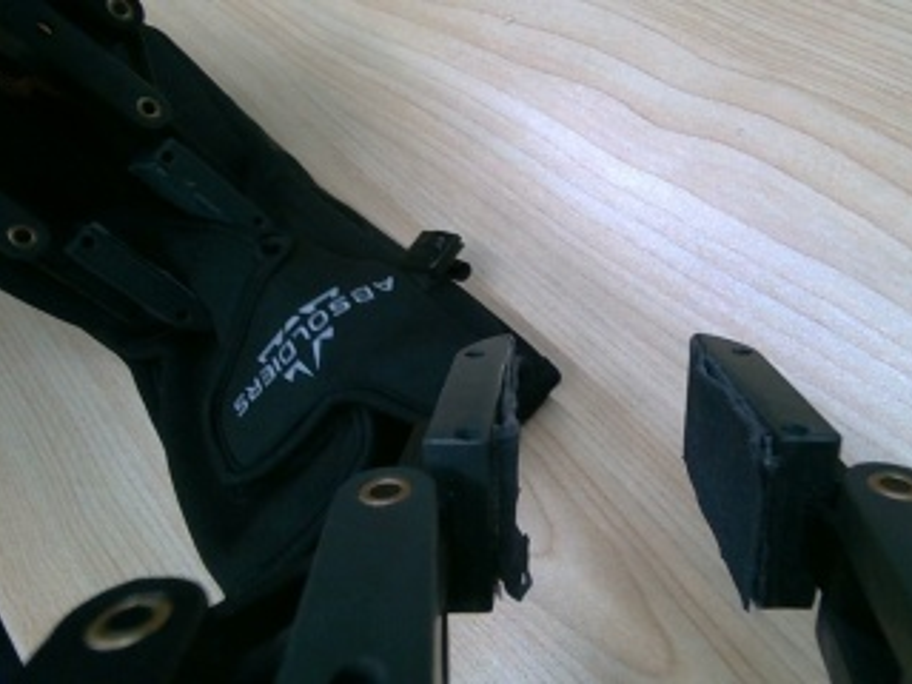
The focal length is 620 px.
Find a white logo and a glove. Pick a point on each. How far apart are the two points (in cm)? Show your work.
White logo: pixel (292, 354), depth ≈ 14.3 cm
Glove: pixel (141, 218), depth ≈ 16.6 cm
Gap in the image plane ≈ 6.3 cm
Depth gap = 16.6 − 14.3 = 2.3 cm
Total distance = √(gap in the image plane² + depth gap²) = √(6.3² + 2.3²) = 6.7 cm
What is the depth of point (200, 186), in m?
0.156
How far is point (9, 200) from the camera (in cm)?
14.1
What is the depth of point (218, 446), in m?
0.145
